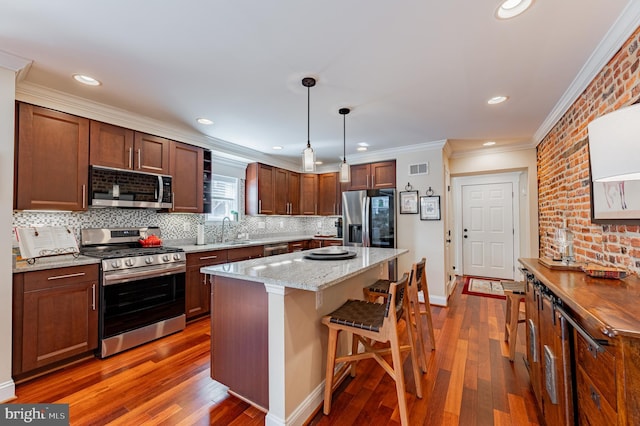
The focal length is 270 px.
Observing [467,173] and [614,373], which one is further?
[467,173]

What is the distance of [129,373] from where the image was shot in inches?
87.1

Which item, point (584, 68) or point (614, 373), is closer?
point (614, 373)

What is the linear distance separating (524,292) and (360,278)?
1405 millimetres

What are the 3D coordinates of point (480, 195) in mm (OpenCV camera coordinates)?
(3287, -358, 5559)

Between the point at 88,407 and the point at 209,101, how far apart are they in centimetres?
255

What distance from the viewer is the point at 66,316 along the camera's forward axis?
7.43 ft

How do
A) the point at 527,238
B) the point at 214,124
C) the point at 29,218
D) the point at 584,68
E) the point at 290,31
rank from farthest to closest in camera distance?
1. the point at 527,238
2. the point at 214,124
3. the point at 29,218
4. the point at 584,68
5. the point at 290,31

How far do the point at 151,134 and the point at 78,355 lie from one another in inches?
89.9

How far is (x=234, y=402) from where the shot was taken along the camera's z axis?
1.85 m

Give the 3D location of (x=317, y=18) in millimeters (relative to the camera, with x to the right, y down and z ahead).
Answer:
(-14, -1105, 1542)

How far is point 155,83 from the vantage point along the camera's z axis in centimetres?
227

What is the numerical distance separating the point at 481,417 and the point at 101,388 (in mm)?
2661

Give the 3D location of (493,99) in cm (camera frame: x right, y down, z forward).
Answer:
(166, -109, 260)

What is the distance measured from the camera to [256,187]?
14.9 ft

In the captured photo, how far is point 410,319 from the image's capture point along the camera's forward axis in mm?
2057

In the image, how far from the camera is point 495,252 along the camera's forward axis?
543cm

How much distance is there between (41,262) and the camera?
2.19 metres

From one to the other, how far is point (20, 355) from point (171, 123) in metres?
2.47

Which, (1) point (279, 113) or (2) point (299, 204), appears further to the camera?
(2) point (299, 204)

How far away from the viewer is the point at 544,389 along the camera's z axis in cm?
153

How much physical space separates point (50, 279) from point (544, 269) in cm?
365

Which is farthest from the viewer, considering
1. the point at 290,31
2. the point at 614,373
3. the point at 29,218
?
the point at 29,218
